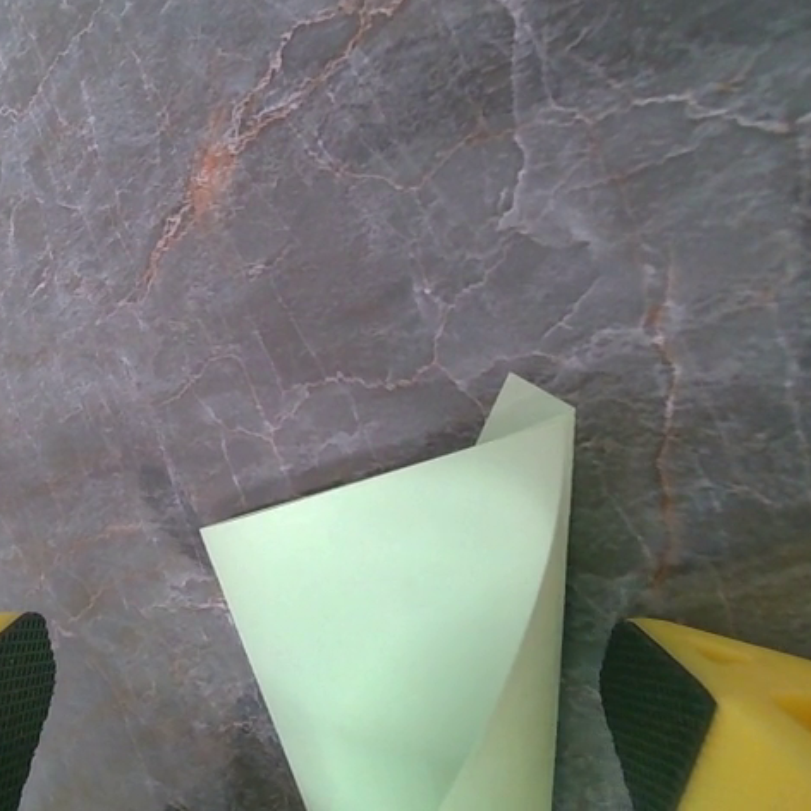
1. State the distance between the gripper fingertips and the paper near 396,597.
Roughly 2.7 cm.
